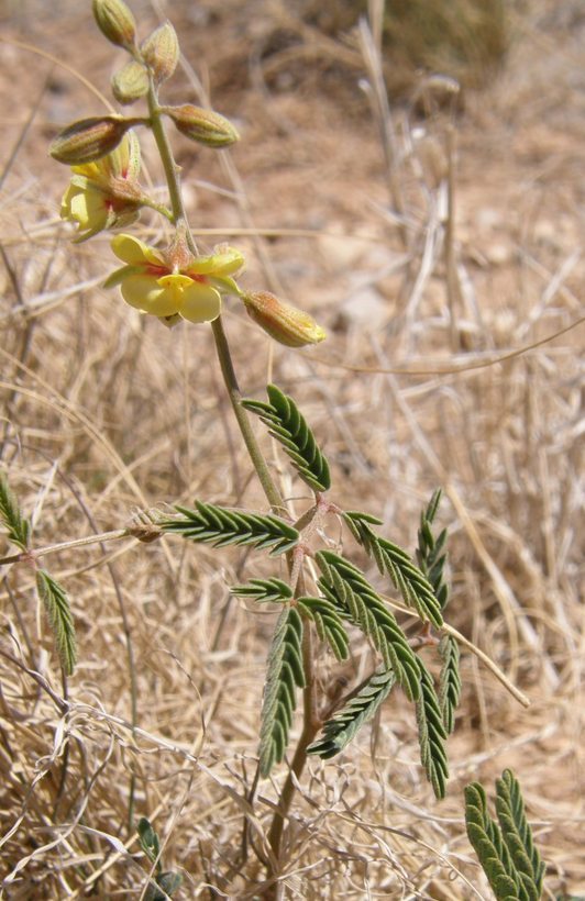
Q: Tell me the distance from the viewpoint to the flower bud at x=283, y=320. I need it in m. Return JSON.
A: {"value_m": 0.211}
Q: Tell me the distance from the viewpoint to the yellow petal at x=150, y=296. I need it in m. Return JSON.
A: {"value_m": 0.204}
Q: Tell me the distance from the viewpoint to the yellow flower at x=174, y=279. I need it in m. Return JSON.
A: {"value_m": 0.202}
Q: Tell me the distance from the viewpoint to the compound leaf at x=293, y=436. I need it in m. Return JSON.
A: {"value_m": 0.205}
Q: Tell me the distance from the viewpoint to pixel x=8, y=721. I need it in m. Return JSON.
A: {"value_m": 0.253}
